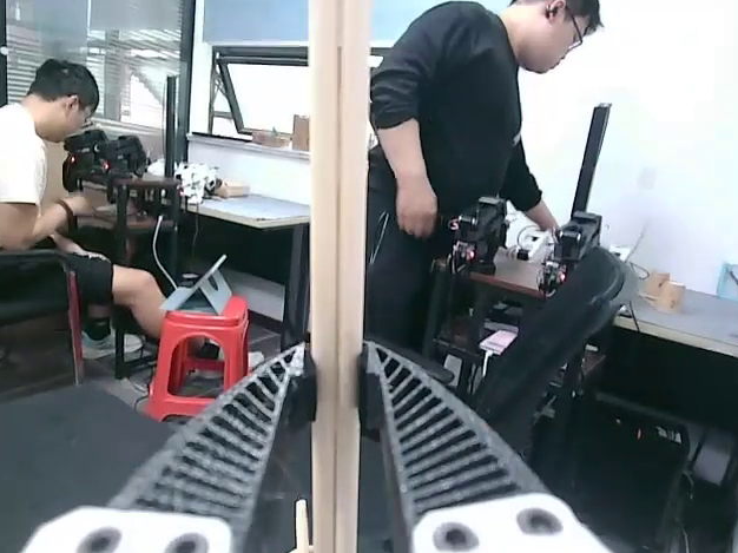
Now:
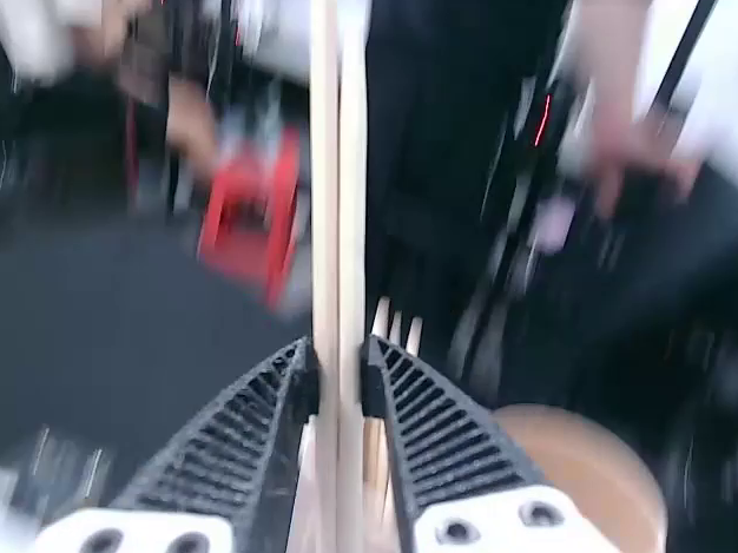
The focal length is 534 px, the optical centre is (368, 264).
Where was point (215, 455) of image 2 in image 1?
on the gripper
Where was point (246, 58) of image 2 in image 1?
[192, 205]
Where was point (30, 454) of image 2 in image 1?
out of view
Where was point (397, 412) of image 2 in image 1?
on the gripper
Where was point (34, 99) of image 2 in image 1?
out of view
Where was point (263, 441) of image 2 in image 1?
on the gripper
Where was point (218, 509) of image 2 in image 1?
on the gripper
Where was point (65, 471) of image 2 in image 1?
out of view
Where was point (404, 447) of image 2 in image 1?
on the gripper
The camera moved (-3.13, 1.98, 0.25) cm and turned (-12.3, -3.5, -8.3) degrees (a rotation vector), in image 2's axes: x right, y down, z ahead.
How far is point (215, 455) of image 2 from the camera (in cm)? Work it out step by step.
Same point in image 1: it moves with the camera, so can't triangulate
Depth ≈ 8.8 cm
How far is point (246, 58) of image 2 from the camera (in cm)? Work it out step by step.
Same point in image 1: (192, 205)
Lens distortion: small
Corrected for the turn = (192, 205) rotated by (12.3, 3.5, 8.3) degrees = (238, 63)
Shift in x = 238 - 246 = -8 px, too small to triangulate
Depth ≈ 187.1 cm
